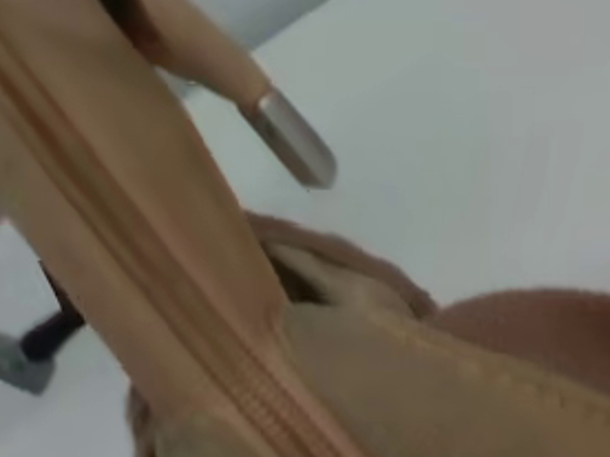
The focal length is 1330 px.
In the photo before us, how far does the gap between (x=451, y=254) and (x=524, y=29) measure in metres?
0.123

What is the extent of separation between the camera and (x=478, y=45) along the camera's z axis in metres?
0.631

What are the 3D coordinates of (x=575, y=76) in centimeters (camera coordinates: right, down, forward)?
(11.6, -6.6, 58.7)

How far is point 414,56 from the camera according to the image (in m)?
0.650

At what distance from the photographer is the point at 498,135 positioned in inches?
23.27

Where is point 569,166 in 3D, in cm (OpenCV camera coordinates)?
(10.7, -2.6, 55.7)

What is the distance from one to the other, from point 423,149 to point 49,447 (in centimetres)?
21.4

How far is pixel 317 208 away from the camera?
0.616 metres

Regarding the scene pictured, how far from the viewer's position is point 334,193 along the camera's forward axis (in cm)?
61.5

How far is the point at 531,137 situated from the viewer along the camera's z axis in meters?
0.578

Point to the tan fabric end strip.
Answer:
(47, 32)

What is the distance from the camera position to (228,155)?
2.178 ft

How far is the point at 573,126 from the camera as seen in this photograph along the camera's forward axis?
56.9 cm

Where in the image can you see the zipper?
[191, 330]
